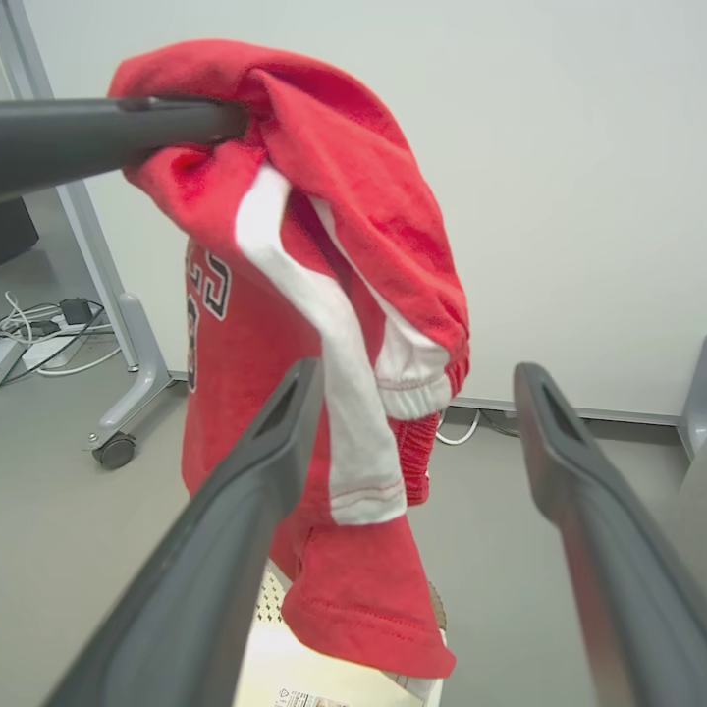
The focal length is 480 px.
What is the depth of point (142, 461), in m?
0.828
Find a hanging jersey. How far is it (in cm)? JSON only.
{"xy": [347, 244], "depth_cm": 11.9}
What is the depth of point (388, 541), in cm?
15.5
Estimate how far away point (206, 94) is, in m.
0.118
